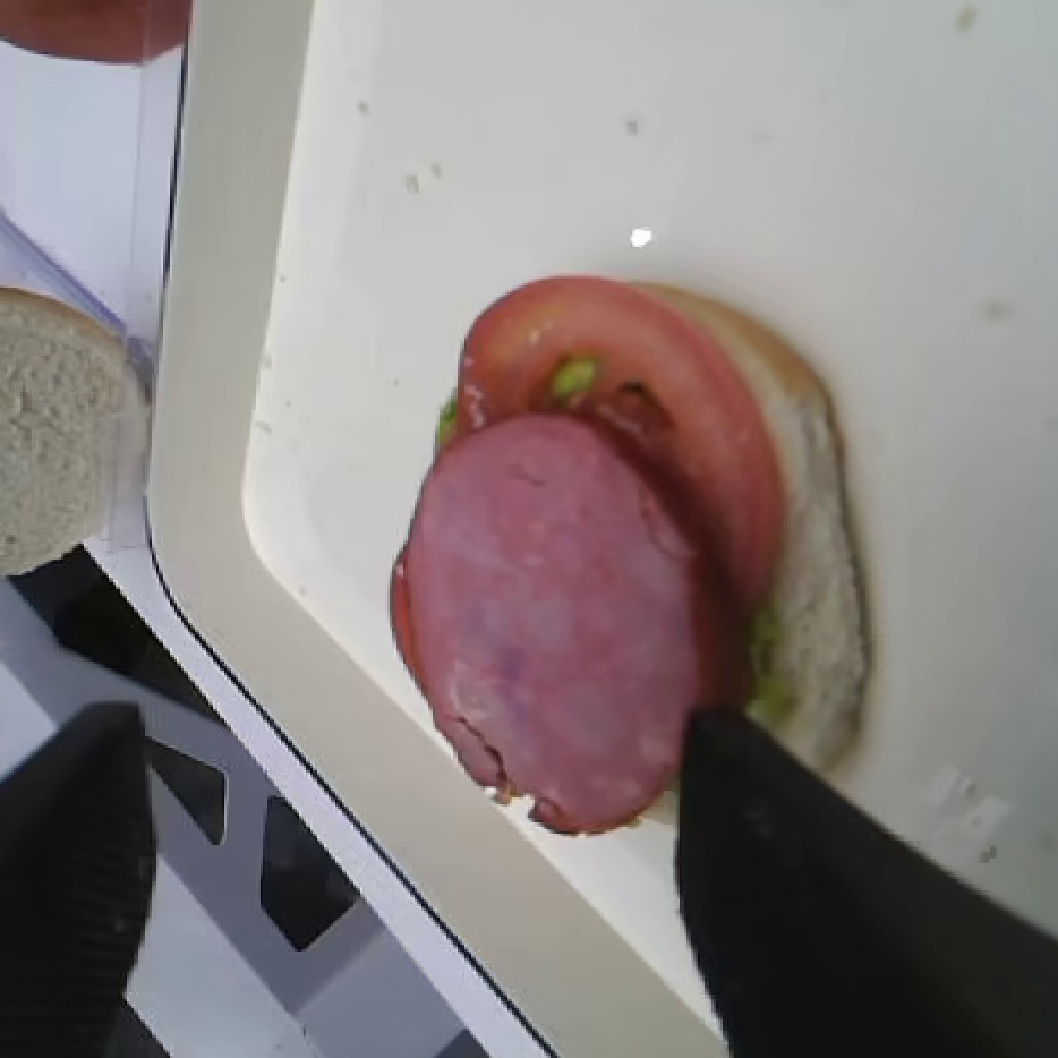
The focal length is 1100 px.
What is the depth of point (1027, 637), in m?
0.148
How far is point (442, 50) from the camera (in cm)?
20.6
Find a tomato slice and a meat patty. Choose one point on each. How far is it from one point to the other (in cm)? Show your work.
Tomato slice: pixel (664, 388), depth: about 15.6 cm
Meat patty: pixel (562, 610), depth: about 16.2 cm
Difference across the image: about 3.5 cm
Depth difference = 16.2 - 15.6 = 0.6 cm
Distance = sqrt(difference across the image^2 + depth difference^2) = sqrt(3.5^2 + 0.6^2) = 3.6 cm
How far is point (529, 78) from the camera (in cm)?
19.2
